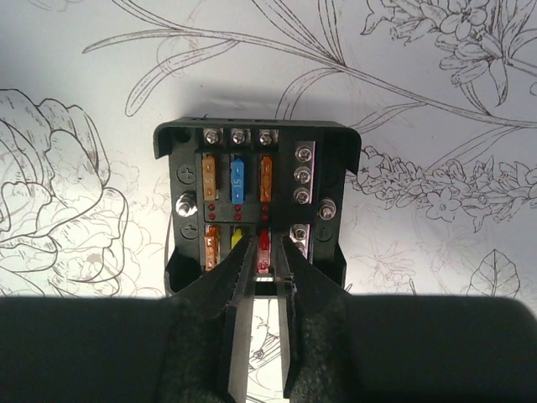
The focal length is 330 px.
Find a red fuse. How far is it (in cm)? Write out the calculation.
Position in the image: (263, 249)
Edges: (262, 274), (265, 229)
Span in pixels = √((265 − 262)² + (274 − 229)²) = 45 px
Real span ≈ 2.4 cm
Depth = focal length × real span ÷ span in pixels = 330 × 2.4 ÷ 45 = 17.6 cm
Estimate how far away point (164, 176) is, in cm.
17.7
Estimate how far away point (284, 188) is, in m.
0.15
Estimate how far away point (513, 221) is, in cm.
19.1
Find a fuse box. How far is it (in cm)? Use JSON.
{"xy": [256, 206], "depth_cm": 15.7}
